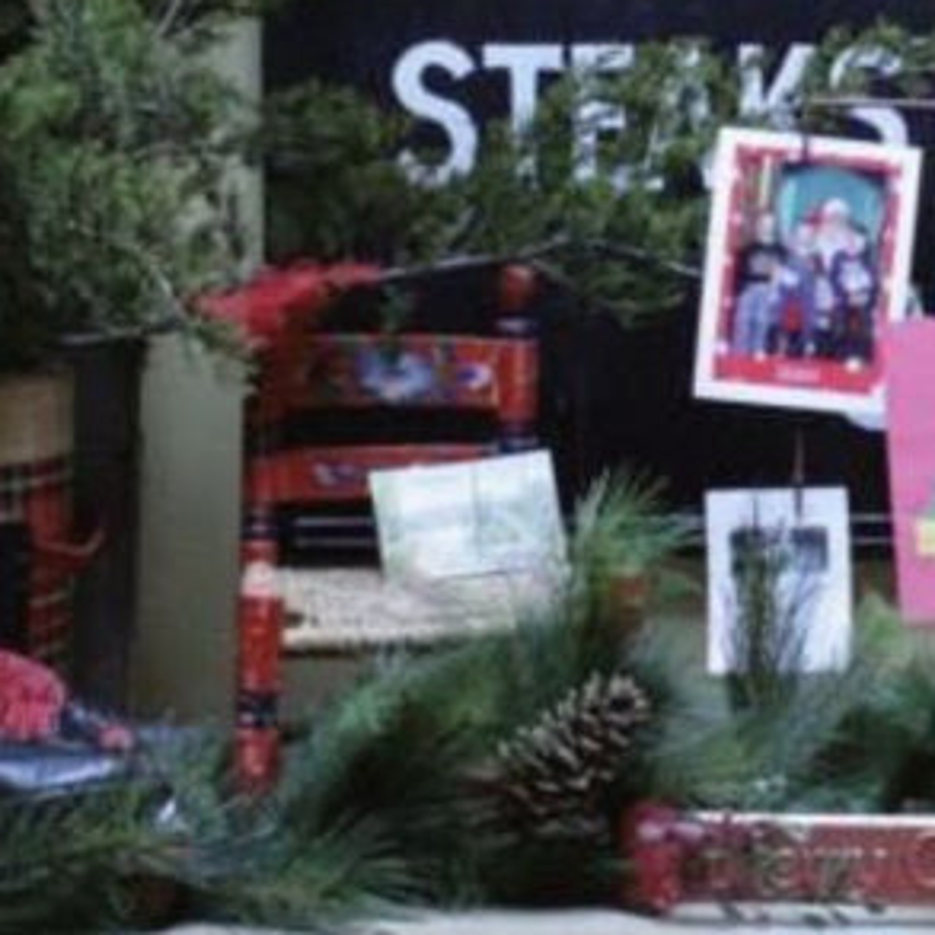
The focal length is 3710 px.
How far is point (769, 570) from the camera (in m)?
2.475
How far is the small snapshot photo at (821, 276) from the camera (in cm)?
247.7
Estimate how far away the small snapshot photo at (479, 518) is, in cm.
244.9
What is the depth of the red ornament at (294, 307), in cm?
235.9
